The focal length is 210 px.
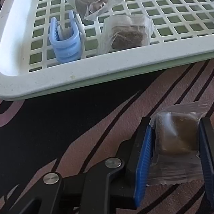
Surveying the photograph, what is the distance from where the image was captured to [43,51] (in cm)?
16.3

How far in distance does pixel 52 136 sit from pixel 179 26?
0.138 meters

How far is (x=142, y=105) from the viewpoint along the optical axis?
144 millimetres

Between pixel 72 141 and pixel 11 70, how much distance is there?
67 mm

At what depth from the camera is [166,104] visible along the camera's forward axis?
0.466 feet

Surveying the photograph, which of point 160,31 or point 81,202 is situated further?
point 160,31

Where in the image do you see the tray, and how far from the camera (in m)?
[150, 55], 0.116 m

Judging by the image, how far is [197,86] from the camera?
14.7 centimetres

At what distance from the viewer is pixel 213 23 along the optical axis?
166mm

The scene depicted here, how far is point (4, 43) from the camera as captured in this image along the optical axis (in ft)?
0.464

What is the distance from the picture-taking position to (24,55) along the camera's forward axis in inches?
6.43

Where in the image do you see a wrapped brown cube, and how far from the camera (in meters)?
(177, 136), 0.104 meters

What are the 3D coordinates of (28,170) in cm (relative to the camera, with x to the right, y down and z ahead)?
(-5.4, 4.2, 12.7)

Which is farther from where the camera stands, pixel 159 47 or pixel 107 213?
pixel 159 47

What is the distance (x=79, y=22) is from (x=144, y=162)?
11.2 centimetres

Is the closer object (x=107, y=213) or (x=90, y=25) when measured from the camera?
(x=107, y=213)

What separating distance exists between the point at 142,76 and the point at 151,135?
0.193 feet

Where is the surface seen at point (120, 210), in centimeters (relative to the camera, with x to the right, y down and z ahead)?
(0.3, 5.9, 11.0)

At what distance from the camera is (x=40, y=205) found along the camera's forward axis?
0.072m
